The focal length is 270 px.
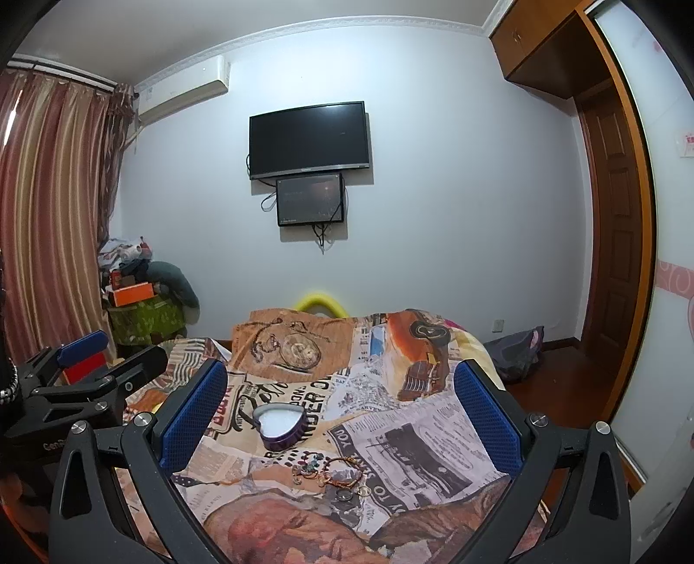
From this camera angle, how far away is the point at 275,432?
0.408 m

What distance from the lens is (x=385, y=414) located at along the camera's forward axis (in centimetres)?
44.7

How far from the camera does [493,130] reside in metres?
1.329

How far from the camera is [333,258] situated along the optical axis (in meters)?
1.628

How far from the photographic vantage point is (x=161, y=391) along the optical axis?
2.637 feet

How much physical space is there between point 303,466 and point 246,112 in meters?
1.930

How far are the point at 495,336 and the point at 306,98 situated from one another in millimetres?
2046

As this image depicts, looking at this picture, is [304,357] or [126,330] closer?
[304,357]

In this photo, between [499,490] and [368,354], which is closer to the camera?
[499,490]

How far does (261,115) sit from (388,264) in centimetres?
125.8

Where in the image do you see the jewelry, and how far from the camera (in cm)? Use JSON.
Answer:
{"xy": [329, 473], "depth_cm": 30.2}

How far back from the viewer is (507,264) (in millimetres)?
1520

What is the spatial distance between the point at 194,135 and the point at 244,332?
1615 mm

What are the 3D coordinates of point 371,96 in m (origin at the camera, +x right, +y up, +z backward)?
(0.206, 1.205, -1.374)

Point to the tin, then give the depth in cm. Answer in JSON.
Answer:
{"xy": [279, 427], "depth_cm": 42.2}

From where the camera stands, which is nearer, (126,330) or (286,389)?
(286,389)

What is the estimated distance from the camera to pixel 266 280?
1702mm

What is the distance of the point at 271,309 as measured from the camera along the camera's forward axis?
3.296 feet

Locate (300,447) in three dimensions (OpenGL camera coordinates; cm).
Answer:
(-5.9, -24.8, -35.8)
